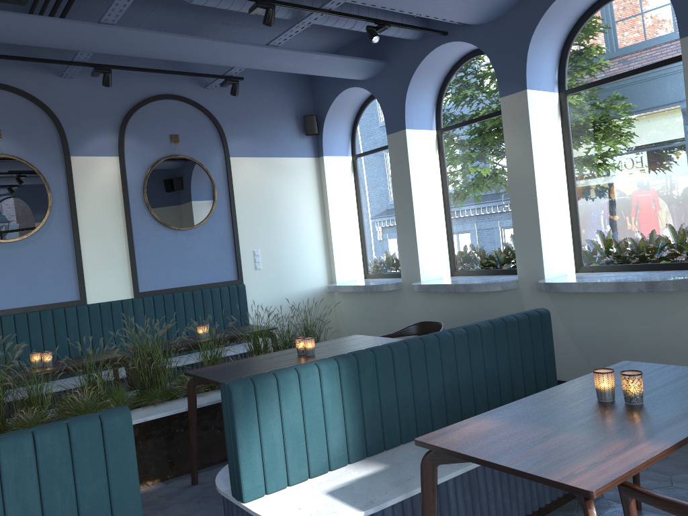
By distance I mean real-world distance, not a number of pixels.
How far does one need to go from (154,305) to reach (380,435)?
4232 mm

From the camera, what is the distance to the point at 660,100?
4.82 m

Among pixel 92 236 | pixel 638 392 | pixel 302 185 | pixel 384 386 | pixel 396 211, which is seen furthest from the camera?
pixel 302 185

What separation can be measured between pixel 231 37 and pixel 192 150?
4.39ft

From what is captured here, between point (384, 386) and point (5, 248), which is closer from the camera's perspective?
point (384, 386)

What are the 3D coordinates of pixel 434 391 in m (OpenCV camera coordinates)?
(0.47, 0.70, 3.12)

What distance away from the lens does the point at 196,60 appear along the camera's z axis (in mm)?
5697

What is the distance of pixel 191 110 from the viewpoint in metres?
6.91

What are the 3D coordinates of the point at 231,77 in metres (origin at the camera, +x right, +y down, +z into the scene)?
(-1.25, -2.00, 6.62)

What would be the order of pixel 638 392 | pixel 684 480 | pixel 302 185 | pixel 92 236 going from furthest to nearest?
1. pixel 302 185
2. pixel 92 236
3. pixel 684 480
4. pixel 638 392

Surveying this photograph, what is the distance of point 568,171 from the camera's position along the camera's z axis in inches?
218

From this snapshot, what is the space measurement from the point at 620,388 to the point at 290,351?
2365mm

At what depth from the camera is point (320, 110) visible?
7.78 m

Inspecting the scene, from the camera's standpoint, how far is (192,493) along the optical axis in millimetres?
3804

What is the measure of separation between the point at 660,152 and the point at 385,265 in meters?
3.71

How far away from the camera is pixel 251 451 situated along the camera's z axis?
2.49 meters

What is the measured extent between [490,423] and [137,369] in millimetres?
2971

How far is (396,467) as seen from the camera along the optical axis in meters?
2.70

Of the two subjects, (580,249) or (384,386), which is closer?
(384,386)

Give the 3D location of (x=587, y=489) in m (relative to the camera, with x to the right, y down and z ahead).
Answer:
(0.65, 0.62, 1.59)

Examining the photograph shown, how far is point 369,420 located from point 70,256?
14.4 feet

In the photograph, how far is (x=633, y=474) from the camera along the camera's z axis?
5.56 ft

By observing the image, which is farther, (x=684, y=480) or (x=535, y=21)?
(x=535, y=21)
